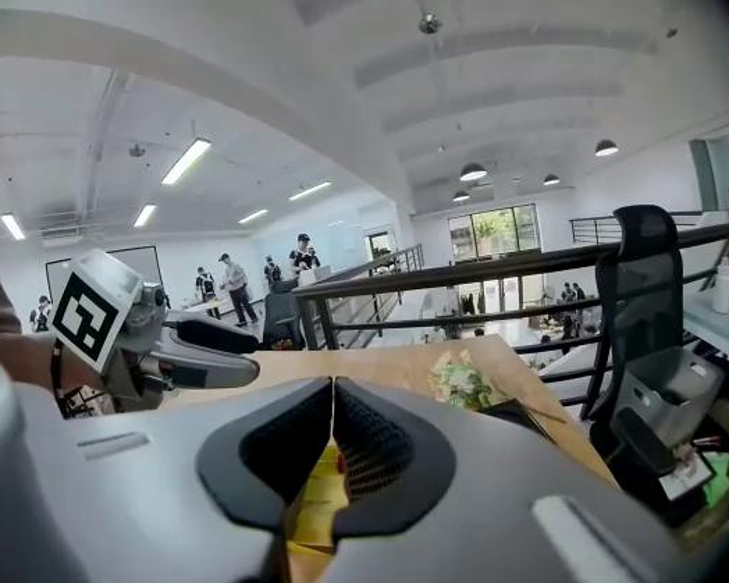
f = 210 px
Give me the depth of the surface at [175, 334]. Measure in centimetres. Answer in JSON.
=> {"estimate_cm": 16}
Give me the depth of the surface at [310, 310]. Measure in centimetres. Answer in JSON.
=> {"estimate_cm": 126}
Give me the depth of the surface at [203, 134]. Measure in centimetres. Answer in JSON.
=> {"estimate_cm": 233}
Give me the depth of the surface at [271, 120]. Measure in centimetres. Answer in JSON.
=> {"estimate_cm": 108}
Give me the depth of the surface at [160, 167]. Measure in centimetres. Answer in JSON.
=> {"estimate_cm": 253}
Give me the depth of the surface at [476, 153]. Measure in centimetres. Answer in JSON.
=> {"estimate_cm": 507}
